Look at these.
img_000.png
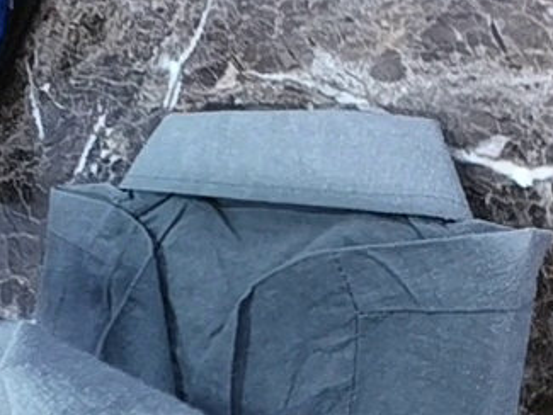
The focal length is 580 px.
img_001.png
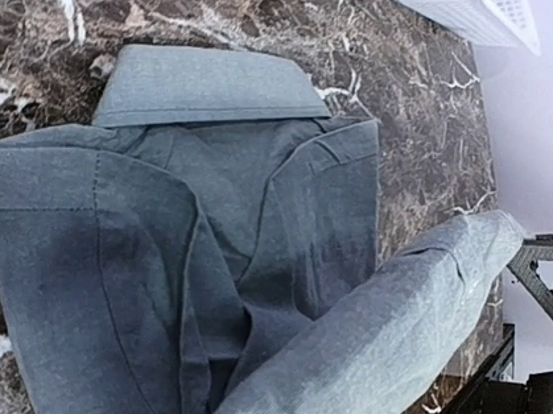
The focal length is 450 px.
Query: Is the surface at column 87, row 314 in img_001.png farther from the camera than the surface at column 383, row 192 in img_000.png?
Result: no
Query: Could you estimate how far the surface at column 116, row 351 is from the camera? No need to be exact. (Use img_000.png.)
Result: roughly 25 centimeters
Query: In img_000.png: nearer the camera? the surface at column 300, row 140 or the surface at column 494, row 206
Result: the surface at column 494, row 206
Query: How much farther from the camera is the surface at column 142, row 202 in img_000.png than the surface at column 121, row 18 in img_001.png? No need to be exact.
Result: 6 centimeters
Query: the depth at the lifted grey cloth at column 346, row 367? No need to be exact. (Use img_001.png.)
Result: roughly 11 centimeters
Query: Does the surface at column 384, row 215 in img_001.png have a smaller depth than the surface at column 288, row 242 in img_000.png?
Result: no
